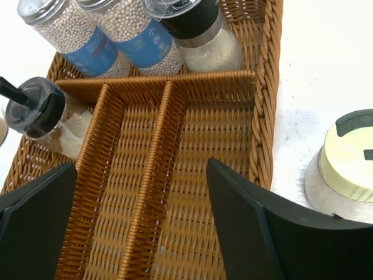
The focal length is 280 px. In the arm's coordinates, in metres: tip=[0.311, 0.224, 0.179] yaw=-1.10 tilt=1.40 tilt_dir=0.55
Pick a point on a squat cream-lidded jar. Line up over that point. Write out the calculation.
Squat cream-lidded jar: pixel (349, 163)
Spot straight below the gripper: (216, 218)
Offset right in the image ~ 0.102 m
Offset up in the image ~ 0.001 m
Image right, in the arm's axes = (cos(yaw), sin(yaw)) = (cos(-1.10), sin(-1.10)) = (0.454, -0.891)
Image up, in the arm's axes = (-sin(yaw), cos(yaw)) = (0.891, 0.454)
Move = offset right * image right + offset up * image up = 0.102 * (0.454, -0.891) + 0.001 * (0.891, 0.454) = (0.047, -0.090) m
Target = tip + move = (0.311, 0.224) + (0.047, -0.090) = (0.358, 0.134) m
Length of the move = sqrt(0.047**2 + (-0.090)**2) = 0.102 m
Lined up before moving (within 0.02 m)? 0.102 >= 0.02, so no
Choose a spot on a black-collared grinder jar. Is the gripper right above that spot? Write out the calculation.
Black-collared grinder jar: pixel (188, 6)
Spot straight below the gripper: (216, 218)
Offset right in the image ~ 0.032 m (as if seen from straight overhead; perspective puts the point's pixel left of the landing spot)
Offset up in the image ~ 0.129 m
Image right, in the arm's axes = (cos(yaw), sin(yaw)) = (cos(-1.10), sin(-1.10)) = (0.454, -0.891)
Image up, in the arm's axes = (-sin(yaw), cos(yaw)) = (0.891, 0.454)
Move = offset right * image right + offset up * image up = 0.032 * (0.454, -0.891) + 0.129 * (0.891, 0.454) = (0.129, 0.030) m
Target = tip + move = (0.311, 0.224) + (0.129, 0.030) = (0.440, 0.254) m
Length of the move = sqrt(0.129**2 + 0.030**2) = 0.132 m
Lined up (within 0.02 m)? 0.132 >= 0.02, so no
